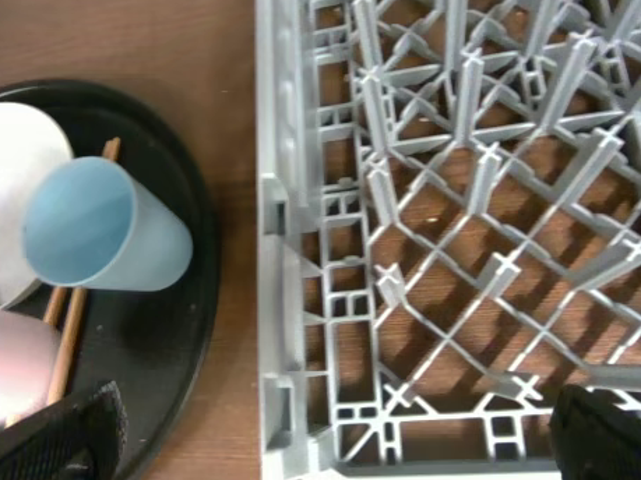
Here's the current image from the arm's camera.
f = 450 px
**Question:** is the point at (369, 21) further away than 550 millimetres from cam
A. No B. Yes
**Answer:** A. No

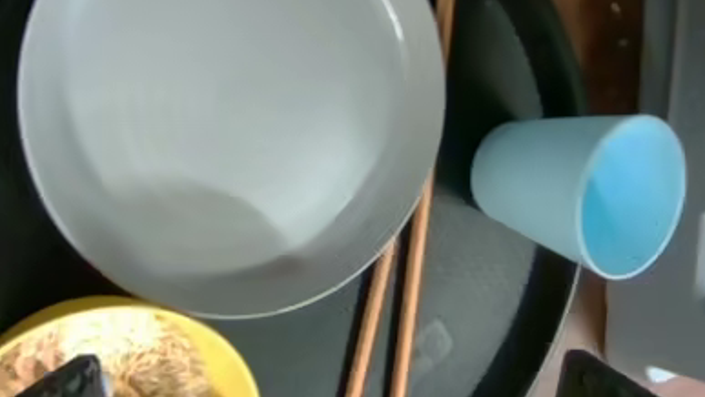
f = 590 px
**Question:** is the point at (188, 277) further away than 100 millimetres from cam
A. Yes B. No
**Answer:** A. Yes

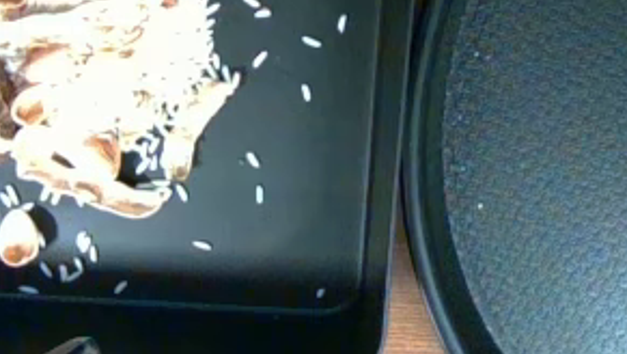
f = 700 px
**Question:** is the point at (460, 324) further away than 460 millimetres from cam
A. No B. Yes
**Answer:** A. No

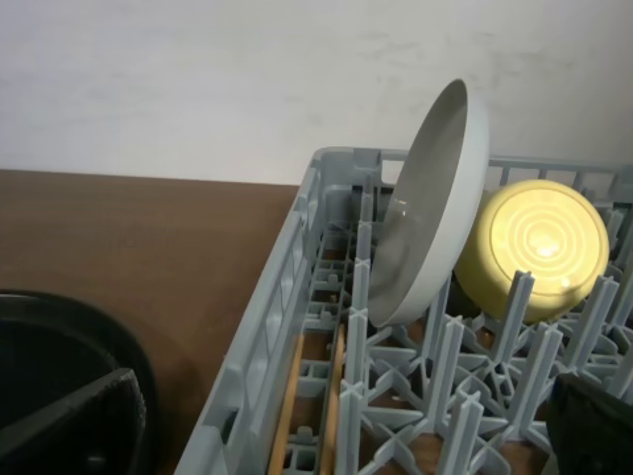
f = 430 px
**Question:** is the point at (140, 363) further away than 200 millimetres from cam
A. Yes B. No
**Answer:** A. Yes

